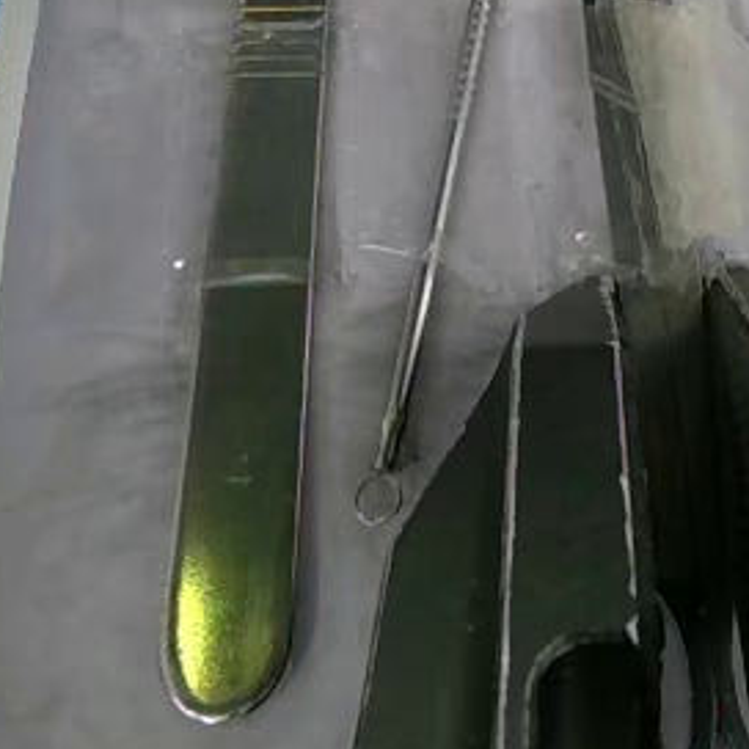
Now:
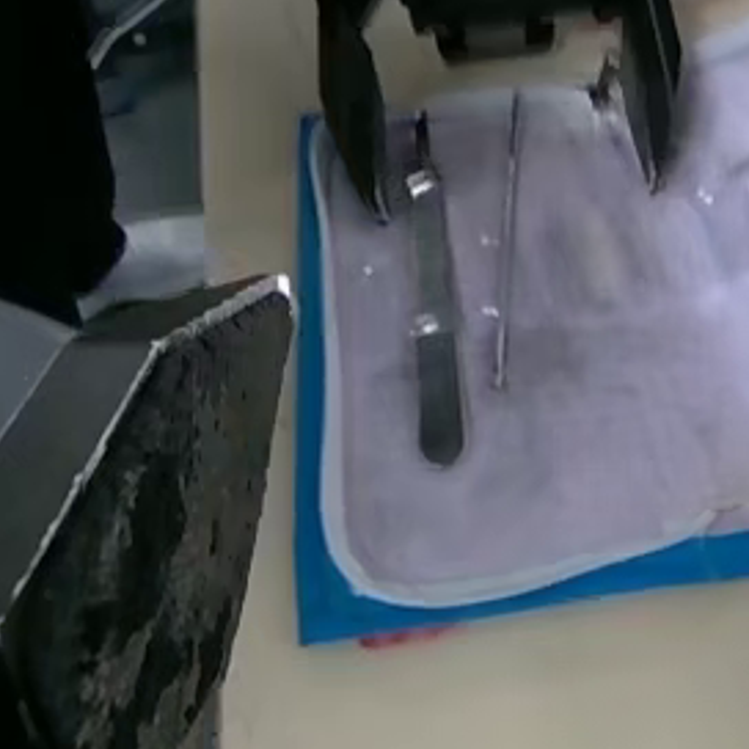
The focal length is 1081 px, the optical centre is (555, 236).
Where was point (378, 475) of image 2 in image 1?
[51, 700]
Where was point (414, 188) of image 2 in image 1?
out of view
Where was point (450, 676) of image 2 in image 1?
out of view
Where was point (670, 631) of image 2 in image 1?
out of view
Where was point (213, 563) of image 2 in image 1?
on the gripper
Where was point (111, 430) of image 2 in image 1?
on the gripper
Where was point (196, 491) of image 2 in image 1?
on the gripper
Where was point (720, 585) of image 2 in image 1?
out of view
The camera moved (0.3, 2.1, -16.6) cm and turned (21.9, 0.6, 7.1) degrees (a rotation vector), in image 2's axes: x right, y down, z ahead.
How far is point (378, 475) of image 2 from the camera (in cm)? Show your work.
Same point in image 1: (51, 700)
Lens distortion: too large to triangulate
Depth ~ 23.2 cm
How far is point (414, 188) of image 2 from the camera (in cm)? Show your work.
Same point in image 1: out of view, so can't triangulate
Depth ~ 29.3 cm
